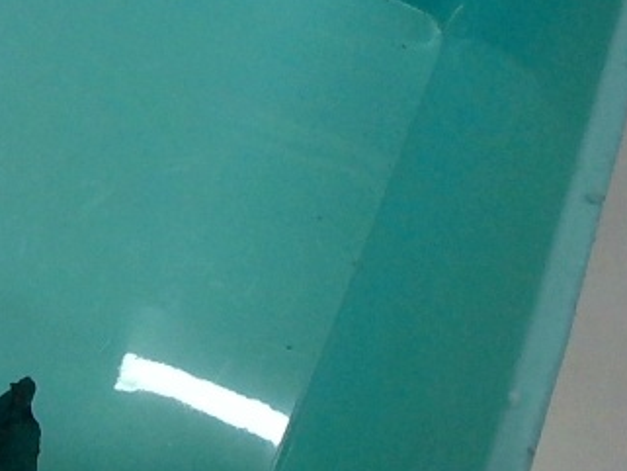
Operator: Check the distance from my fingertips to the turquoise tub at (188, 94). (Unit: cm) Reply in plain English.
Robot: About 11.4cm straight-line.
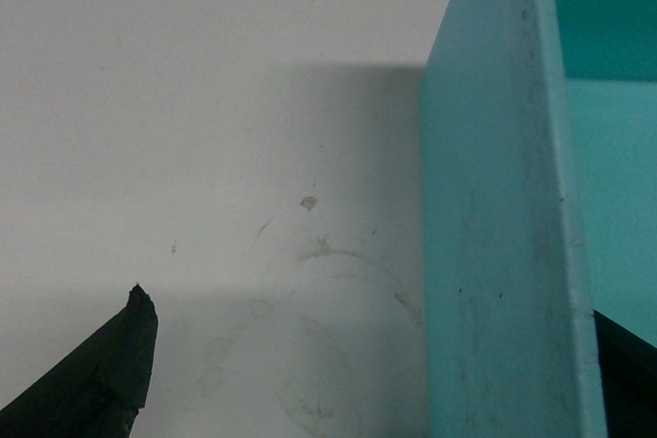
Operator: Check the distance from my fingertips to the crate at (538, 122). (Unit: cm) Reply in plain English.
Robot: About 5.5cm straight-line.
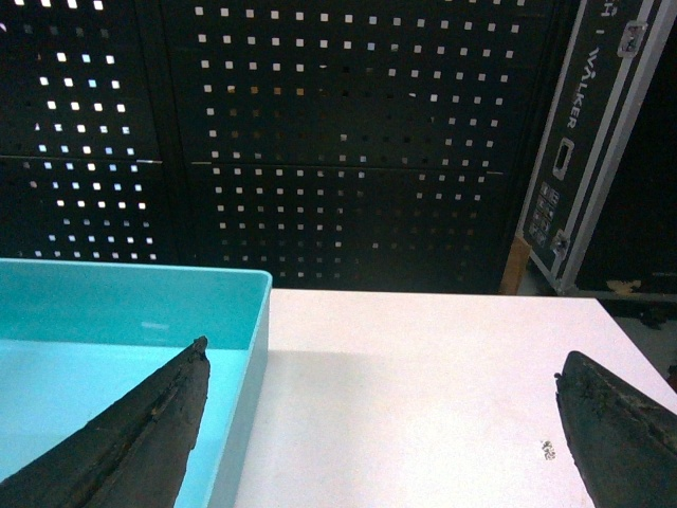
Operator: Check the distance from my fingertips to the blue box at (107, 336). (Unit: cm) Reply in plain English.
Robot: About 44.5cm straight-line.
